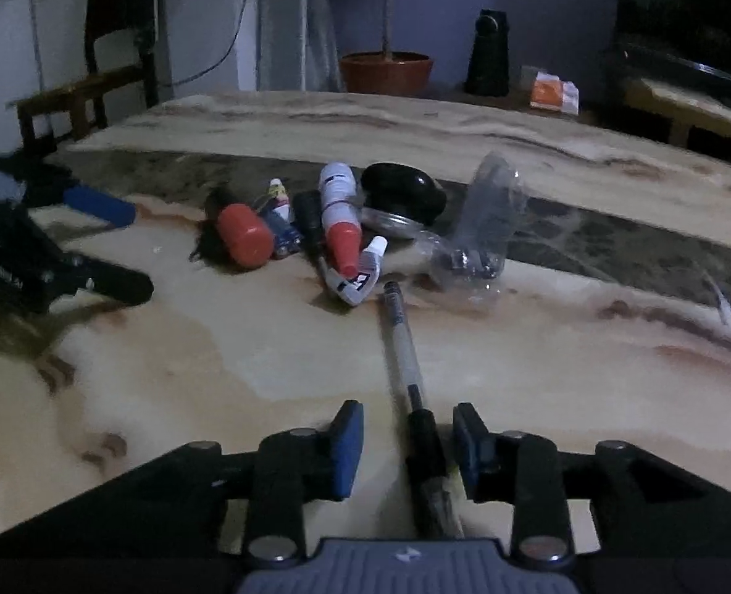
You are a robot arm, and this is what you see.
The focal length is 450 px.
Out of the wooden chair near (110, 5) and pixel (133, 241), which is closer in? Pixel (133, 241).
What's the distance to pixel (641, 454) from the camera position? 7.6 centimetres.
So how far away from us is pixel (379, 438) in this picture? 16.9 centimetres.
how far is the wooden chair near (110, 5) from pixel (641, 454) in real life 188.0 centimetres.
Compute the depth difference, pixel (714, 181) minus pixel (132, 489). 33.1 centimetres.
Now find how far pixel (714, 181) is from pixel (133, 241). 57.1 centimetres.
